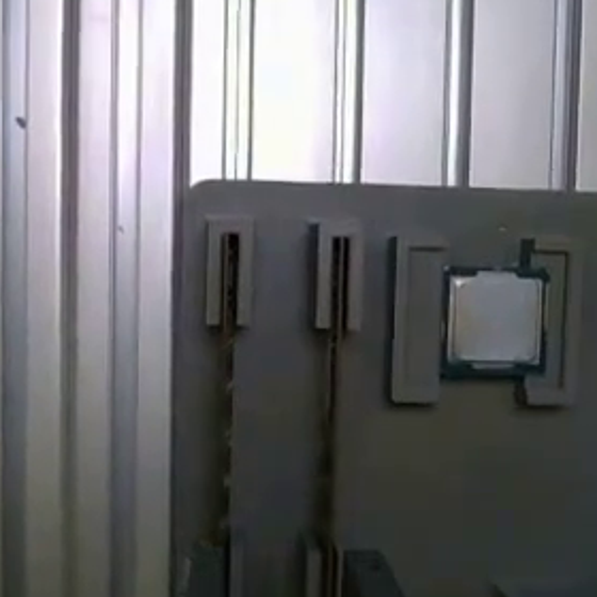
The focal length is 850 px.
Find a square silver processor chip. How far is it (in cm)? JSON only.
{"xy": [495, 305], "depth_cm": 28.4}
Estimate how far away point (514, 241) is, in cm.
29.2
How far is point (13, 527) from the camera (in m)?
0.304
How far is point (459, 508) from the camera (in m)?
0.299
